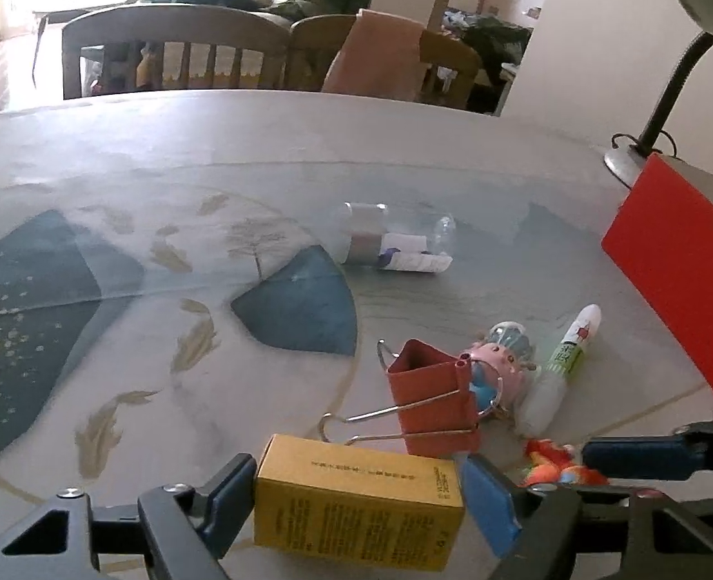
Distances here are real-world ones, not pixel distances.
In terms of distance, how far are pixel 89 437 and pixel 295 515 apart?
10.2cm

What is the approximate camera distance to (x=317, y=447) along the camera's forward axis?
0.148m

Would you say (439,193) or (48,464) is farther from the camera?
(439,193)

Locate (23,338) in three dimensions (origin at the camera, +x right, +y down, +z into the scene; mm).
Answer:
(-165, 19, 198)

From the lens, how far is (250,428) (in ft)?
0.636

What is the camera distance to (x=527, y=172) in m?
0.484

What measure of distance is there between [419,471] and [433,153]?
1.210ft

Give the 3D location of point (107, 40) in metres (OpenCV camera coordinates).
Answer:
(-0.448, -0.467, 0.712)

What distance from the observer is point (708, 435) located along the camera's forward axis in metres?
0.159

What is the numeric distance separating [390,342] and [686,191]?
270 mm

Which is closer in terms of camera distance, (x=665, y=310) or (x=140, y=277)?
(x=140, y=277)

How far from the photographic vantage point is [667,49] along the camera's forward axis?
2.296 feet

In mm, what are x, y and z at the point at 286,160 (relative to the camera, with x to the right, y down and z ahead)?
(-55, -103, 374)

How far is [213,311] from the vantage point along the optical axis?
0.240 m

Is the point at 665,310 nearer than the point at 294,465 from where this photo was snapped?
No

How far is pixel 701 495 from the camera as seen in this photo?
0.696 ft

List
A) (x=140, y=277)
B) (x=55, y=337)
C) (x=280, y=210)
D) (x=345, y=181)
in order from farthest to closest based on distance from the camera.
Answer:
(x=345, y=181) > (x=280, y=210) > (x=140, y=277) > (x=55, y=337)

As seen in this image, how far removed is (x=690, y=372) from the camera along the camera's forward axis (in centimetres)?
29.8

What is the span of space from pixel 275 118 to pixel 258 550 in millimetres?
384

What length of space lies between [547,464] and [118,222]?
10.78 inches

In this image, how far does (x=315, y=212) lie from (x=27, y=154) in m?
0.251

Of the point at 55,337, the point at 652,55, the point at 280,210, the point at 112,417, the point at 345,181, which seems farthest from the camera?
the point at 652,55

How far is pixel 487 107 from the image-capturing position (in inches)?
125.06
